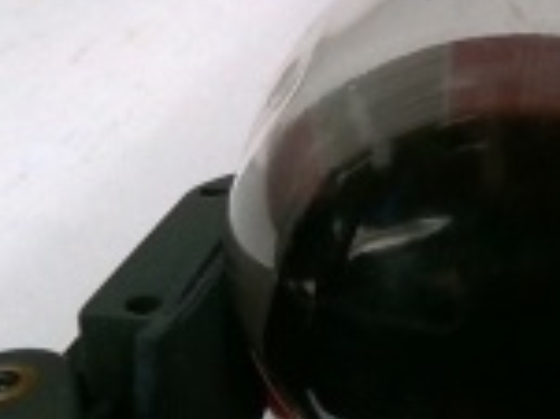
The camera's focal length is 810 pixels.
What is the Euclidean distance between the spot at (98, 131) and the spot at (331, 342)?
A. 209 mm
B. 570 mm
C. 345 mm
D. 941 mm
A
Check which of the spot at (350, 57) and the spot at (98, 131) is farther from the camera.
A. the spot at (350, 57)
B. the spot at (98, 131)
B
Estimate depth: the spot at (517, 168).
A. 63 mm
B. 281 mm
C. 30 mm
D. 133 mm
A
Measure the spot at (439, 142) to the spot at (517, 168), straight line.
7 mm
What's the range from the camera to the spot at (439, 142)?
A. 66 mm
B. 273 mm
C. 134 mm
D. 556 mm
A
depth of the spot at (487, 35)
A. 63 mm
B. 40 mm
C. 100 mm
A
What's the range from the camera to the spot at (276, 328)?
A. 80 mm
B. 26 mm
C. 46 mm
A
